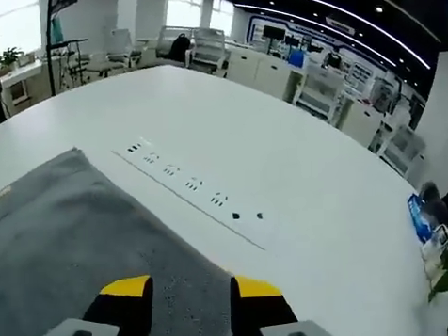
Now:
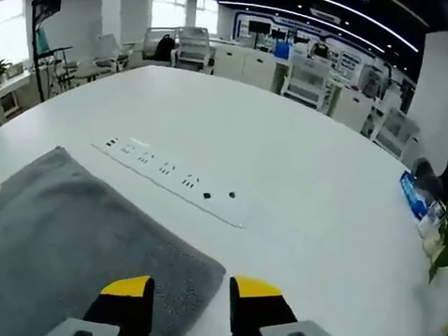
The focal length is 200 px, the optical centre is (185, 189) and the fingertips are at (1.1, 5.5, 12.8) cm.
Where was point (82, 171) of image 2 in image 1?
[102, 179]
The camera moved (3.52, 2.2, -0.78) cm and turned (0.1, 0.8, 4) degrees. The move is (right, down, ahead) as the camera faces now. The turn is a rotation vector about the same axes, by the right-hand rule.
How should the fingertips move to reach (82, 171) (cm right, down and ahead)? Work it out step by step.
Match in image 1: (102, 179)
Lens distortion: too large to triangulate
Depth ~ 27.6 cm
Right of the camera ~ -15.7 cm
Down from the camera ~ -2.7 cm
Offset = (right, down, depth) - fingertips = (-15.7, -2.7, 27.6) - (1.1, 5.5, 12.8) = (-16.8, -8.2, 14.8) cm
Is that point where the fingertips would close? no
